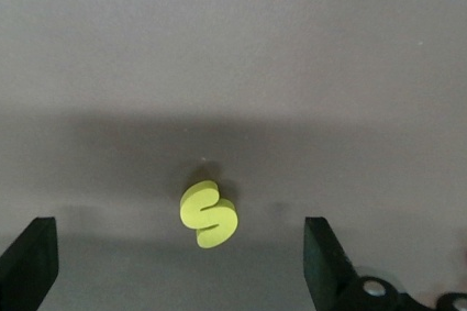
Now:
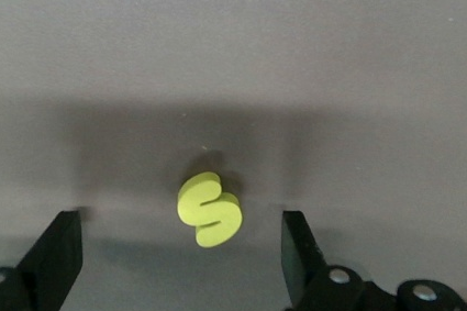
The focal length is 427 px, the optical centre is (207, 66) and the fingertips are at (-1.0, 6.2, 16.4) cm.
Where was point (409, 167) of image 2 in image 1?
[386, 174]
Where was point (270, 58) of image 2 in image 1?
[262, 79]
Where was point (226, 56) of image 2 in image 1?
[223, 77]
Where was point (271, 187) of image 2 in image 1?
[265, 193]
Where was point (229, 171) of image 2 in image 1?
[226, 180]
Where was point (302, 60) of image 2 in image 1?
[290, 80]
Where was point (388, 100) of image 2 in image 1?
[366, 115]
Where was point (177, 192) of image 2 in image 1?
[179, 198]
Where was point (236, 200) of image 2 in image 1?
[233, 205]
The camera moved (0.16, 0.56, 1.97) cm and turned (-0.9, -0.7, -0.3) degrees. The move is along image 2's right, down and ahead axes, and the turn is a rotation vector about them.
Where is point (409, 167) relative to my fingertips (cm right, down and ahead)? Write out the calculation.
In image 1: (386, 174)
Lens distortion: small
With the camera's turn undone = (386, 174) rotated by (0.9, 0.7, 0.3) degrees = (391, 168)
Parallax in x = 391 - 409 = -18 px
Pixels from centre = 391 - 207 = 184 px
Depth = (focal length × move right - pixels from centre × move ahead) / parallax = (427 × 0.16 - 184 × 1.97) / (-18) = (68.32 - 362.48) / (-18) = -294.16 / (-18) = 16.3 cm
Right of the camera = (x - centre x) × depth / focal length = (409 - 207) × 16.3 / 427 = 7.7 cm
Down from the camera = (y - centre y) × depth / focal length = (167 - 66) × 16.3 / 427 = 3.9 cm
Offset = (right, down, depth) - fingertips = (7.7, 3.9, 16.3) - (-1.0, 6.2, 16.4) = (8.7, -2.3, -0.1) cm
If I closed now, would that point be between the fingertips? no
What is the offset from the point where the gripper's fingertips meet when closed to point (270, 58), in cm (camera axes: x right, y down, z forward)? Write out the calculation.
In image 1: (262, 79)
Lens distortion: small
With the camera's turn undone = (262, 79) rotated by (0.9, 0.7, 0.3) degrees = (267, 73)
Parallax in y = 73 - 58 = 15 px
Pixels from centre = 73 - 66 = 7 px
Depth = (focal length × move down - pixels from centre × move ahead) / parallax = (427 × 0.56 - 7 × 1.97) / 15 = (239.12 - 13.79) / 15 = 225.33 / 15 = 15.0 cm
Right of the camera = (x - centre x) × depth / focal length = (270 - 207) × 15.0 / 427 = 2.2 cm
Down from the camera = (y - centre y) × depth / focal length = (58 - 66) × 15.0 / 427 = -0.3 cm
Offset = (right, down, depth) - fingertips = (2.2, -0.3, 15.0) - (-1.0, 6.2, 16.4) = (3.2, -6.5, -1.4) cm
If I closed now, would that point be between the fingertips? no
